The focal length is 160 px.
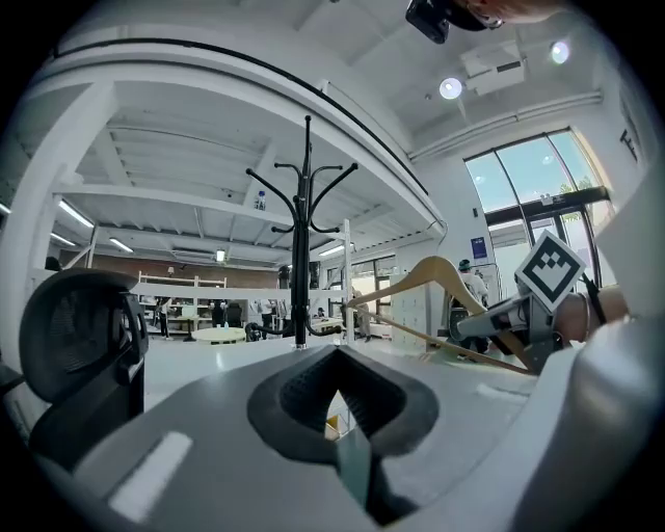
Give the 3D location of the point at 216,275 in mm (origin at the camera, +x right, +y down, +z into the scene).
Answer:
(-3310, 300, 3816)

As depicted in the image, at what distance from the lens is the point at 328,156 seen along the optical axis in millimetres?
1244

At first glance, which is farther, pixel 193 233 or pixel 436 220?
pixel 436 220

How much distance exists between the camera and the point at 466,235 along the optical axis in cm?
286.4

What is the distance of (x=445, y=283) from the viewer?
0.775 ft

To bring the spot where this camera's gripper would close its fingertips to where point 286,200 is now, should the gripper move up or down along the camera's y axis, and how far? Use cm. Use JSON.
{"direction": "up", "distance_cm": 26.2}

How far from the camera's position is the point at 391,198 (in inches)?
74.87

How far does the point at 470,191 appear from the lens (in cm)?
277.4

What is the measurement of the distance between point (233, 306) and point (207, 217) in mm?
4137

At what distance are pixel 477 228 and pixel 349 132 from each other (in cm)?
337.0

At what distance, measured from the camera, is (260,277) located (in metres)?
4.607

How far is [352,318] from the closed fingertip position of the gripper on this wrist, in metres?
1.025

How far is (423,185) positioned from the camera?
11.775ft

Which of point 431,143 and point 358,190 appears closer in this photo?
point 358,190

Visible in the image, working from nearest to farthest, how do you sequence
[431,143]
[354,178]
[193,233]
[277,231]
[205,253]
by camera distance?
[277,231] < [193,233] < [354,178] < [431,143] < [205,253]

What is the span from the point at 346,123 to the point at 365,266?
174.62 inches

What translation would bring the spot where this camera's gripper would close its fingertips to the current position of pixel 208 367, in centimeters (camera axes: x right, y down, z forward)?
(-69.5, 50.5, 51.9)

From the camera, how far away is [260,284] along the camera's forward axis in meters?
4.587

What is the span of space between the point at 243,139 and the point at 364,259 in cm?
440.7

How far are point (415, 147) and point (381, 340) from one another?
555.5 cm

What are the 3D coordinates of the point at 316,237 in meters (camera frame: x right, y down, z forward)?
(-0.132, -0.208, 1.153)

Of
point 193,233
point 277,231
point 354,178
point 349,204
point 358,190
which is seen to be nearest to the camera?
point 277,231

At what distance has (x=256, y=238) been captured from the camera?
114.6 centimetres

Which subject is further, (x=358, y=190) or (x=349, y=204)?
(x=349, y=204)

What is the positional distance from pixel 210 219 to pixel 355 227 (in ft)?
8.182

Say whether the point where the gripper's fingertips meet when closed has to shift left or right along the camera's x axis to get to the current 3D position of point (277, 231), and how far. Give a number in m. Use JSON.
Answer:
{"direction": "left", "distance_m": 0.209}

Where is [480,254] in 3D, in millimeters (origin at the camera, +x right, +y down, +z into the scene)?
(3126, -240, 2628)
